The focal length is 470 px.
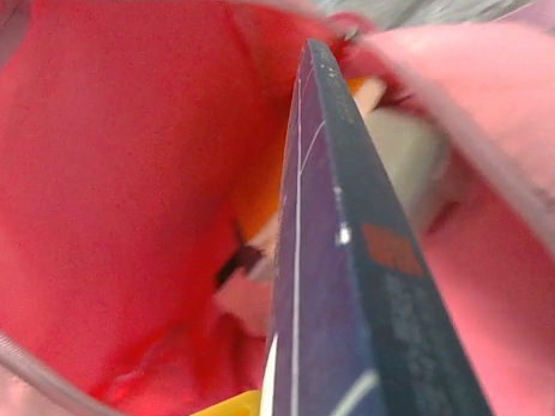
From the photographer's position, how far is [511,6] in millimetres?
397

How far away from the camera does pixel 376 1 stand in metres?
0.57

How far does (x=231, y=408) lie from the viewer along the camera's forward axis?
0.261ft

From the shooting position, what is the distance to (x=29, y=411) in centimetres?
18.7
